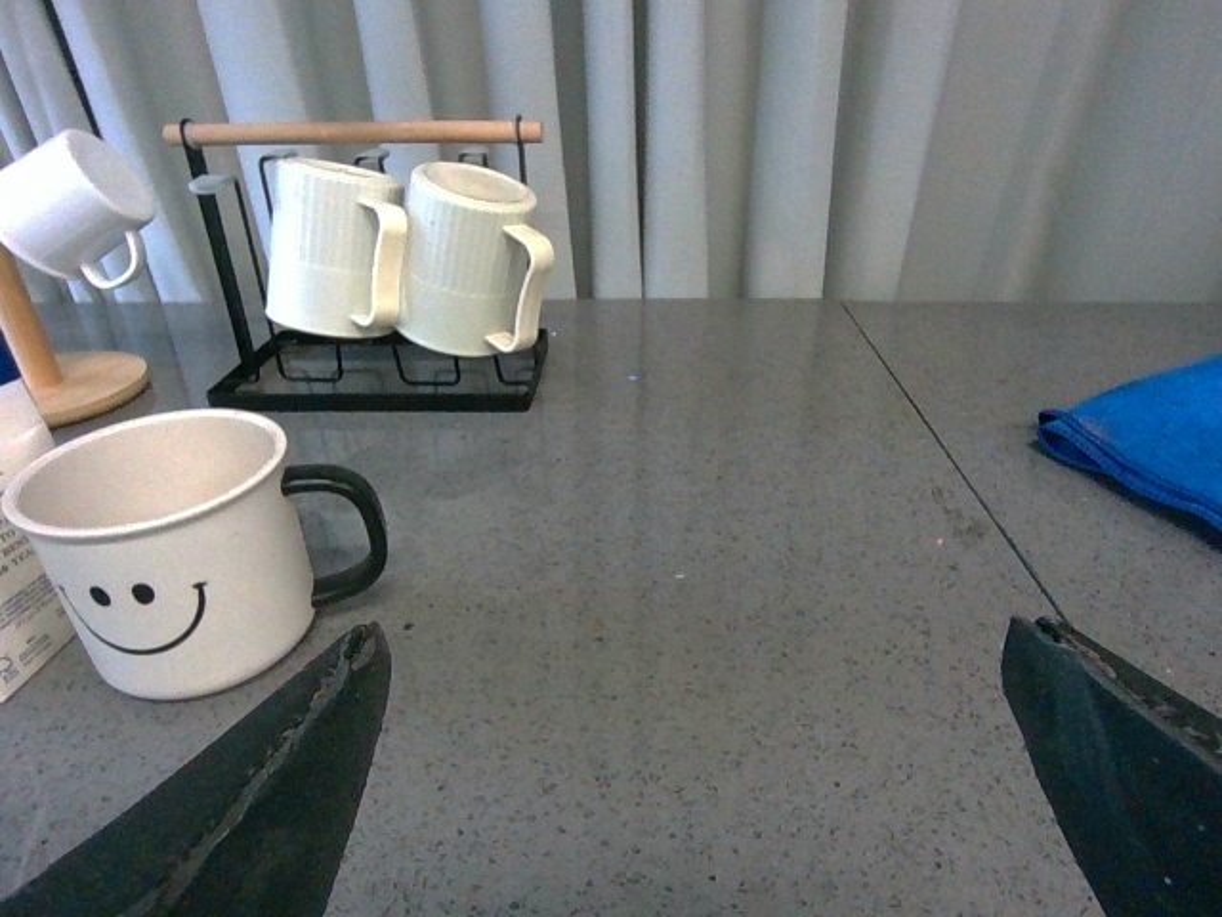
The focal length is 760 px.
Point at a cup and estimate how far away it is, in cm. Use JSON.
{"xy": [159, 520], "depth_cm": 24.8}
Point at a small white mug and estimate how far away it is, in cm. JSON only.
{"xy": [340, 220], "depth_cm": 44.1}
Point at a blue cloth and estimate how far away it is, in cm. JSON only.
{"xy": [1148, 434], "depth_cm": 42.4}
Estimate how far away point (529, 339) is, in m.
0.471
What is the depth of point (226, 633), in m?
0.280
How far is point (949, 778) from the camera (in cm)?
26.3
